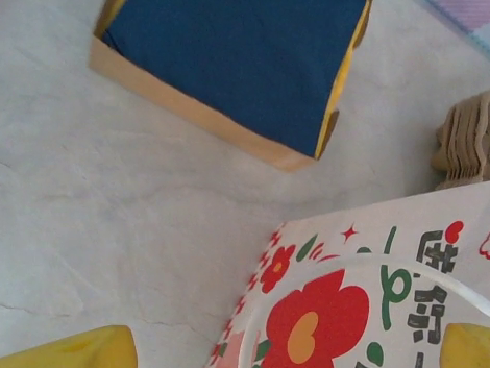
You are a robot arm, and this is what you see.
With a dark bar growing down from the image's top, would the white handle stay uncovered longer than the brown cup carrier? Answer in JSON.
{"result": "yes"}
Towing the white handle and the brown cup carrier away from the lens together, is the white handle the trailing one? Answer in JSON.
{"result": "yes"}
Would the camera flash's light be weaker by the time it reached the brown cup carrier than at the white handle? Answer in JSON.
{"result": "yes"}
